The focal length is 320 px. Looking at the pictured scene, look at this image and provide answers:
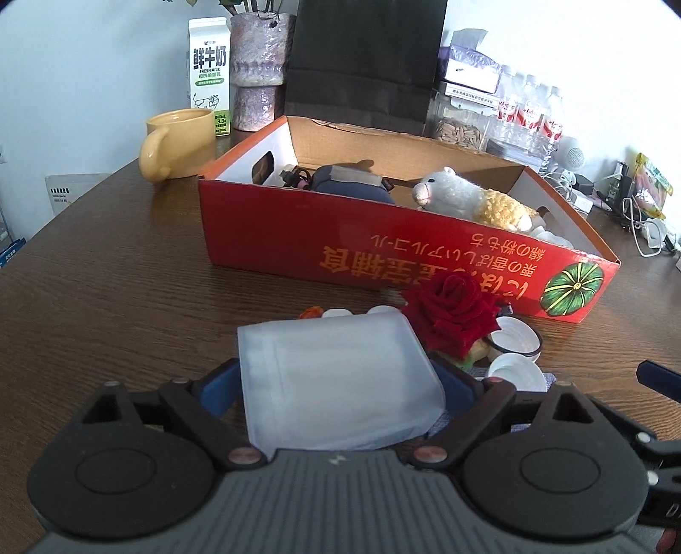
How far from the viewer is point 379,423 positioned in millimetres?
110

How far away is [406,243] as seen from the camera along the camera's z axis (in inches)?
7.75

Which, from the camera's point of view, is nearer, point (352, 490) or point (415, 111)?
point (352, 490)

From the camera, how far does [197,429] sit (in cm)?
6.7

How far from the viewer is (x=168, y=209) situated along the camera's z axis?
0.970ft

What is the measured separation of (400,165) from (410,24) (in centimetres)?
28.4

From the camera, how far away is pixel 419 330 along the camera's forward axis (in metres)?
0.170

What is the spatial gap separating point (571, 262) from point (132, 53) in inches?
37.16

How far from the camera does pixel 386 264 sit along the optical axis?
21.0 centimetres

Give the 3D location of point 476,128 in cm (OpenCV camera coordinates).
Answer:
(25.2, -28.4, 48.9)

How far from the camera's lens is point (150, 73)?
548 millimetres

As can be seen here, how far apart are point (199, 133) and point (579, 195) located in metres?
0.675

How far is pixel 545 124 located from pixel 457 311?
2.027 ft

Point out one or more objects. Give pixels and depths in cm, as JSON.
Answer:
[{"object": "vase", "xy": [257, 68], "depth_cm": 45.4}, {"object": "dark pouch", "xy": [349, 183], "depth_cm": 25.4}, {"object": "translucent white plastic box", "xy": [336, 383], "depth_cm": 11.8}, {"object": "open red cardboard box", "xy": [383, 255], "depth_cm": 20.5}, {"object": "milk carton", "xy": [209, 72], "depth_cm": 42.3}, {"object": "plush sheep", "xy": [468, 196], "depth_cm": 25.1}]

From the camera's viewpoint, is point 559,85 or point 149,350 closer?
point 149,350

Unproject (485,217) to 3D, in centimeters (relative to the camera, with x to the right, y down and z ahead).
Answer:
(12.2, -5.6, 23.9)

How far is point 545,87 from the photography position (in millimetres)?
473

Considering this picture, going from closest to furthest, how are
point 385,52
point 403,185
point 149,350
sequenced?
point 149,350, point 403,185, point 385,52
